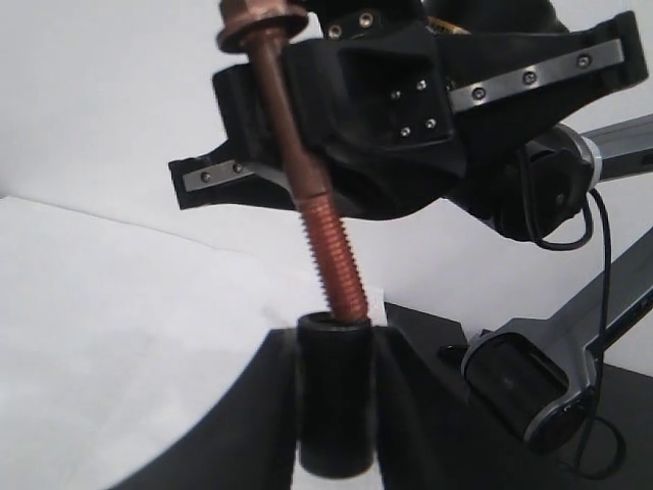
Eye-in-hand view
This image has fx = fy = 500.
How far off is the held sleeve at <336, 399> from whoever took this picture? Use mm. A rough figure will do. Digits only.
103
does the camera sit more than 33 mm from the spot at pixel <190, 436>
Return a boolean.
true
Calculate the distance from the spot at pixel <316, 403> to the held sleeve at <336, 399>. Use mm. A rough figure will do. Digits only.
4
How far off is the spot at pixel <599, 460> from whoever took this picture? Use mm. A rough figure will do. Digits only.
585
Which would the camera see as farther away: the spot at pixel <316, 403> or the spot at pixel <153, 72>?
spot at pixel <153, 72>
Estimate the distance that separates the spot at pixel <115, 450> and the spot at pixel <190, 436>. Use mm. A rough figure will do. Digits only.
429
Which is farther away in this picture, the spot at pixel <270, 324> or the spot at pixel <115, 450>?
spot at pixel <270, 324>
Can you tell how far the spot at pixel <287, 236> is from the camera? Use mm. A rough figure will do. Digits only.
781
